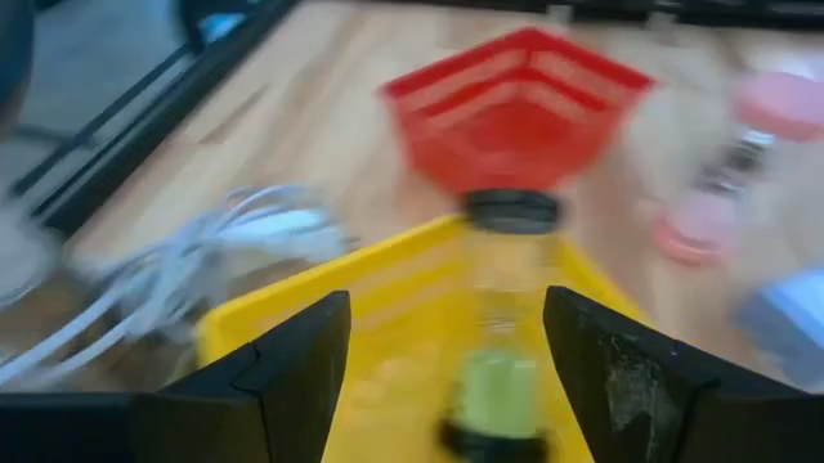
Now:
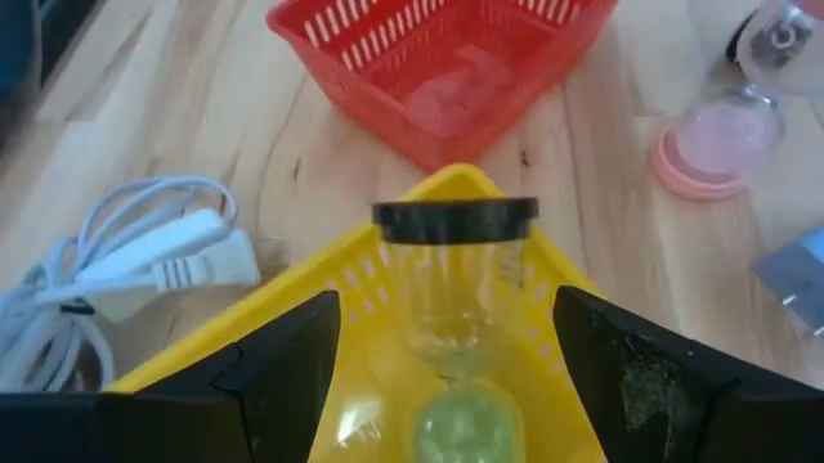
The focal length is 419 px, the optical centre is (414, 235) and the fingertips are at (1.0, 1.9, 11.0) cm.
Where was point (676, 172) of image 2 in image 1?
[671, 241]
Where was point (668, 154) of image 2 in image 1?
[665, 226]
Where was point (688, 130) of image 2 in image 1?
[679, 208]
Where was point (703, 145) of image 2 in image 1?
[693, 219]
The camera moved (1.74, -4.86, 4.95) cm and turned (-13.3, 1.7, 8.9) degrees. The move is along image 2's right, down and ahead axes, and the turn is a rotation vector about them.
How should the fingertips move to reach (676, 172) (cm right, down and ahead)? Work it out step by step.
Match in image 1: (671, 241)
Lens distortion: small
With the camera's turn undone = (671, 241) rotated by (13.3, -1.7, -8.9) degrees = (653, 103)
Parallax in y = 103 - 172 = -69 px
Pixels from centre = 103 - 235 = -132 px
Depth = (focal length * move down - pixels from centre * move ahead) / parallax = (419 * (-4.86) - (-132) * 4.95) / (-69) = (-2036.34 - (-653.4)) / (-69) = -1382.94 / (-69) = 20.0 cm
Right of the camera = (x - centre x) * depth / focal length = (676 - 414) * 20.0 / 419 = 12.5 cm
Down from the camera = (y - centre y) * depth / focal length = (172 - 235) * 20.0 / 419 = -3.0 cm
From the fingertips = (right, down, depth) - fingertips = (12.5, -3.0, 20.0) - (1.0, 1.9, 11.0) = (11.5, -4.9, 9.0) cm
Is that point where the fingertips would close? no
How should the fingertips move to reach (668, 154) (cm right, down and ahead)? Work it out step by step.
Match in image 1: (665, 226)
Lens distortion: small
With the camera's turn undone = (665, 226) rotated by (13.3, -1.7, -8.9) degrees = (647, 88)
Parallax in y = 88 - 154 = -66 px
Pixels from centre = 88 - 235 = -147 px
Depth = (focal length * move down - pixels from centre * move ahead) / parallax = (419 * (-4.86) - (-147) * 4.95) / (-66) = (-2036.34 - (-727.65)) / (-66) = -1308.69 / (-66) = 19.8 cm
Right of the camera ~ 12.2 cm
Down from the camera ~ -3.9 cm
From the fingertips = (right, down, depth) - fingertips = (12.2, -3.9, 19.8) - (1.0, 1.9, 11.0) = (11.2, -5.8, 8.8) cm
Is that point where the fingertips would close? no
